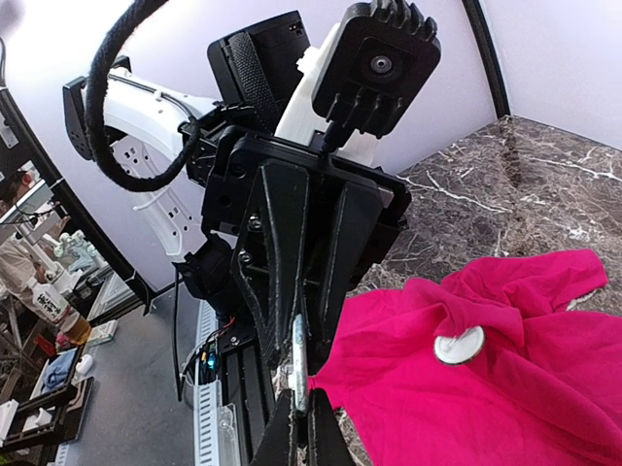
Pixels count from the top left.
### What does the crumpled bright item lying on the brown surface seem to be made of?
Fabric

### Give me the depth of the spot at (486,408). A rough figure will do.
253 mm

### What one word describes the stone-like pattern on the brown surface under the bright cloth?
Marbled

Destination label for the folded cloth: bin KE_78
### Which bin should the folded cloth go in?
Bin KE_78

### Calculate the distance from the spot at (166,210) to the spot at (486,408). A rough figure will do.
450 mm

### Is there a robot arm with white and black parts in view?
Yes, there is.

